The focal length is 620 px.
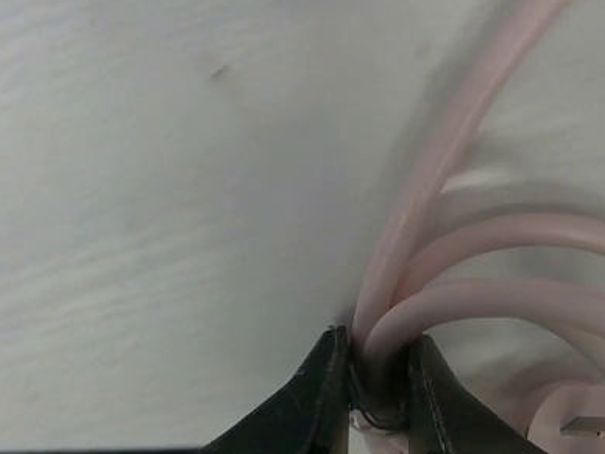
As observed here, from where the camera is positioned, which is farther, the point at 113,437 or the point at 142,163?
the point at 113,437

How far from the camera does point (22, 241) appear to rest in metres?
0.144

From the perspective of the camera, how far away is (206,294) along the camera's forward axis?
14.7cm

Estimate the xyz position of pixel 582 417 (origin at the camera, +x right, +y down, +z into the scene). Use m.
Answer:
(0.071, 0.048, 0.144)

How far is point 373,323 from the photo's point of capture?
0.133m

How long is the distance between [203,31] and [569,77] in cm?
7.5

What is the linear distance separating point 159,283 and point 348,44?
0.223 feet

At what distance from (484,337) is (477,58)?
0.068 m

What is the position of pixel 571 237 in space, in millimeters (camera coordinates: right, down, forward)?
(58, 2, 127)

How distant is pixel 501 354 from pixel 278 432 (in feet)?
0.278

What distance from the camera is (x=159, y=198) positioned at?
0.454 ft

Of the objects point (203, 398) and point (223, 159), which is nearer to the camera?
point (223, 159)

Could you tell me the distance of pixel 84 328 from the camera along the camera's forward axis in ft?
0.497

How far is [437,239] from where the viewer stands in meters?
0.133

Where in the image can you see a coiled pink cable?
(562, 241)

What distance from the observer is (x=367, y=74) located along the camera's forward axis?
4.98 inches

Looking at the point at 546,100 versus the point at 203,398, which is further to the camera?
the point at 203,398

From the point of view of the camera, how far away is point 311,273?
144 millimetres
